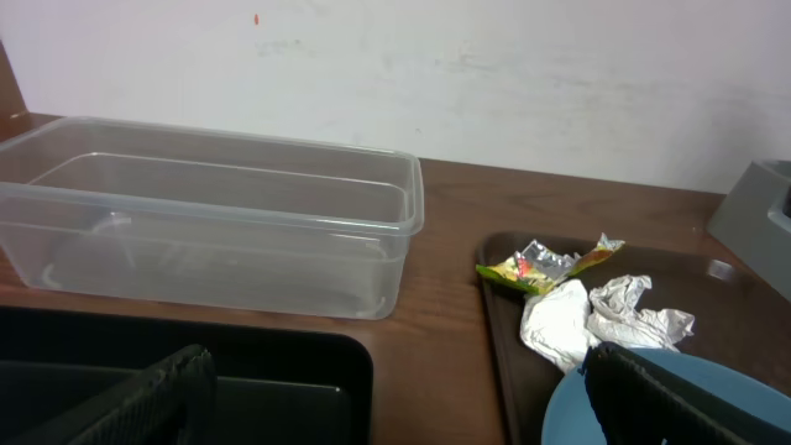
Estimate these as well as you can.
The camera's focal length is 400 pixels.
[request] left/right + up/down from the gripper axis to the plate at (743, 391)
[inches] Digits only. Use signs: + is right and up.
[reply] (8.4, -5.1)
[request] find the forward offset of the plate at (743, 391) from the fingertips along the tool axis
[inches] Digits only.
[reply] 4.1
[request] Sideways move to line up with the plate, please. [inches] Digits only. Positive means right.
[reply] 8.4
